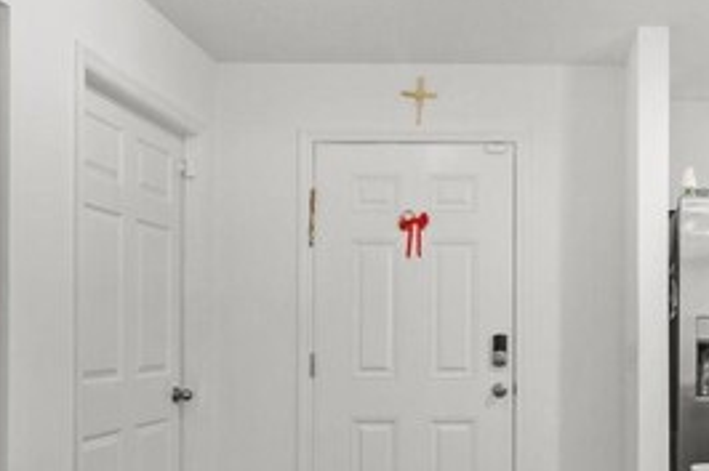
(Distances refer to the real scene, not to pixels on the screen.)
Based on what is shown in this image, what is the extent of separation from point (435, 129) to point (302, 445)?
154cm

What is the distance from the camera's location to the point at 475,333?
3.83 metres

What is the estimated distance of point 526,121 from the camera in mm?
3896

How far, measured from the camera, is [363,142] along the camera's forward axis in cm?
403

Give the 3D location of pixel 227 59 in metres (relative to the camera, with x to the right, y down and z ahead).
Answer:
(-0.52, -0.76, 4.12)

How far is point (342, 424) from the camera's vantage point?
153 inches

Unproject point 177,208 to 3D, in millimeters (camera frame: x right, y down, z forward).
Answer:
(-691, -91, 3769)

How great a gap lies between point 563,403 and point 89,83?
2227mm

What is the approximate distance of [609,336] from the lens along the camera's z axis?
12.2ft

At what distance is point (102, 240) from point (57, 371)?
571 millimetres

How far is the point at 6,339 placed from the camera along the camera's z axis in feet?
8.16

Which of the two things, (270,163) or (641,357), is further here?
(270,163)

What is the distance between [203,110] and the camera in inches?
158

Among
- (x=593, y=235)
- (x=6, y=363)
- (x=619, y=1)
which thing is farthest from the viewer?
(x=593, y=235)

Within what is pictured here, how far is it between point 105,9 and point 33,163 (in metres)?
0.72

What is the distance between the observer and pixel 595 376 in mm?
3712

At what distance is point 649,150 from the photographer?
132 inches

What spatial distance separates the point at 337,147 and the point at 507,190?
79 cm

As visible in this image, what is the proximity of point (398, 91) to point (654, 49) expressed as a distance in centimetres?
118

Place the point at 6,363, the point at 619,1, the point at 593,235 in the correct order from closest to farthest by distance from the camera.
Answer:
the point at 6,363, the point at 619,1, the point at 593,235

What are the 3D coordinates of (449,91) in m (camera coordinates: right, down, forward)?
(0.44, -0.64, 3.96)

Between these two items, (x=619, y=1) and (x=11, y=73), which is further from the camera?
(x=619, y=1)
